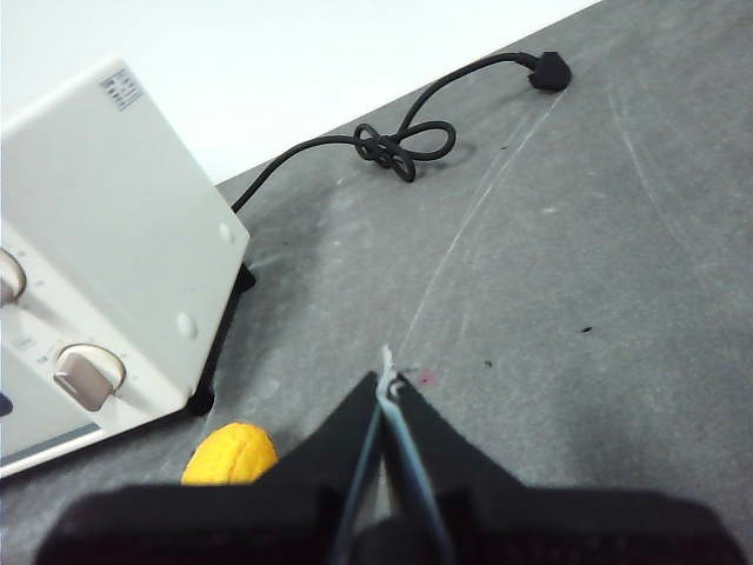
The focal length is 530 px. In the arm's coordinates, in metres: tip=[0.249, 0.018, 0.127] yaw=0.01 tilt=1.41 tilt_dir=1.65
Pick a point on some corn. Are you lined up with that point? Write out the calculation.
Corn: at (232, 456)
Spot straight below the gripper: below the picture
Gap right in the picture ~ -0.115 m
Gap up in the picture ~ 0.078 m
Picture right, in the arm's axes = (cos(yaw), sin(yaw)) = (cos(0.01), sin(0.01)) = (1.000, 0.010)
Picture up, in the arm's axes = (-sin(yaw), cos(yaw)) = (-0.010, 1.000)
Move = gap right * picture right + gap up * picture up = -0.115 * (1.000, 0.010) + 0.078 * (-0.010, 1.000) = (-0.116, 0.077) m
New position = tip + move = (0.249, 0.018) + (-0.116, 0.077) = (0.133, 0.095) m
Distance to move = sqrt((-0.116)**2 + 0.077**2) = 0.139 m
Lined up (within 0.02 m)? 0.139 >= 0.02, so no
